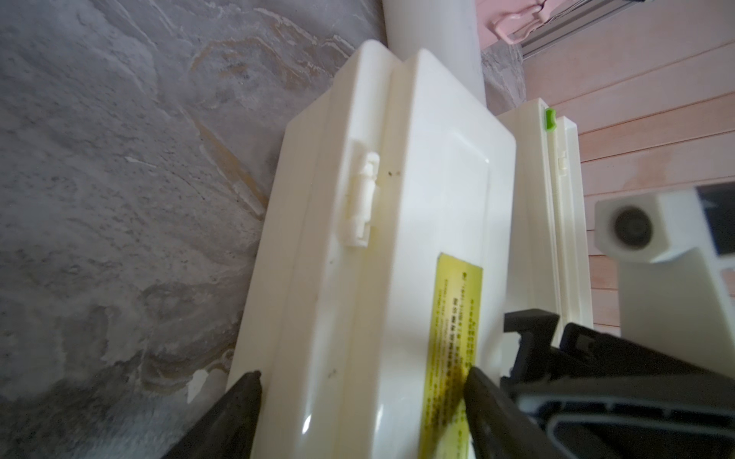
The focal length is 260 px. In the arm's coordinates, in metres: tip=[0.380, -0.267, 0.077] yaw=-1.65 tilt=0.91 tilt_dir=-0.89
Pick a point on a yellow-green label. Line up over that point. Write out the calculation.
Yellow-green label: at (458, 285)
Going straight down, the gripper lands at: (361, 380)
Offset right in the image ≈ 0.024 m
Offset up in the image ≈ 0.032 m
Image right, in the arm's axes = (cos(yaw), sin(yaw)) = (cos(-1.65), sin(-1.65)) = (-0.079, -0.997)
Image up, in the arm's axes = (-sin(yaw), cos(yaw)) = (0.997, -0.079)
Move = offset right · image right + offset up · image up = 0.024 · (-0.079, -0.997) + 0.032 · (0.997, -0.079) = (0.030, -0.026) m
New position = tip + move = (0.380, -0.267) + (0.030, -0.026) = (0.410, -0.293) m
Distance to move = √(0.030² + (-0.026)²) = 0.040 m
Lined up to begin with (within 0.02 m)? 0.040 ≥ 0.02, so no
